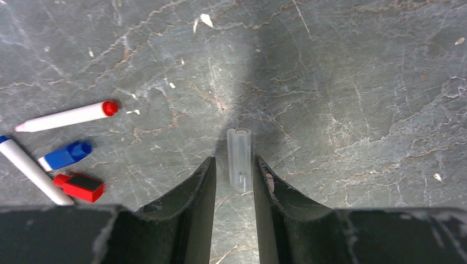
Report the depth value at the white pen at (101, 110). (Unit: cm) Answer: 14.6 cm from the camera.
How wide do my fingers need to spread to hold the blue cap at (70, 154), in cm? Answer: I'd put it at 1.2 cm.
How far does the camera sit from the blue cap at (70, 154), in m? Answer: About 0.163 m from the camera.
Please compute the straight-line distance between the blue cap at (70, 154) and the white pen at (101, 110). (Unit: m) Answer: Looks like 0.045 m.
